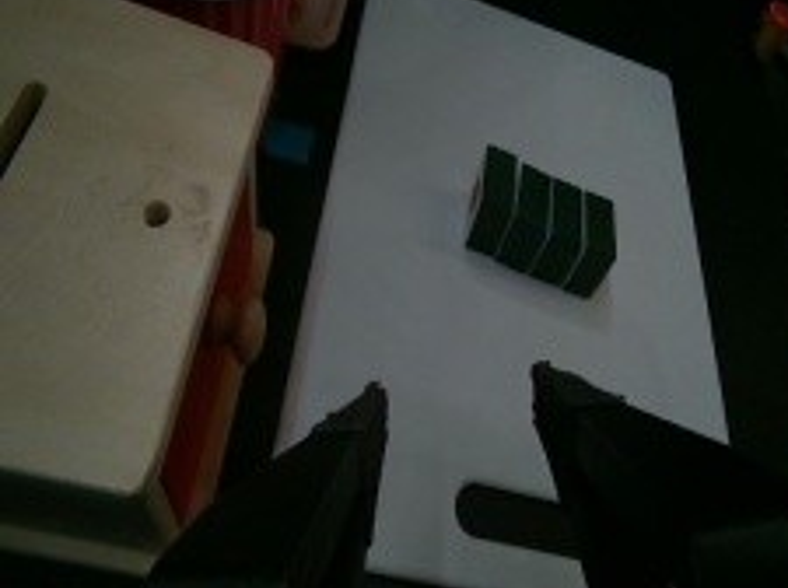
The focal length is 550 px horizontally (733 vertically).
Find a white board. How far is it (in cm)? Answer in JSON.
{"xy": [422, 320], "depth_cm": 32.3}
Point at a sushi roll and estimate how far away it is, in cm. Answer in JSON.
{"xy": [541, 215], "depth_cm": 33.2}
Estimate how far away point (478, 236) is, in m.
0.343
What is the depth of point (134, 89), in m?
0.202
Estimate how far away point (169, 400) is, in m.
0.164
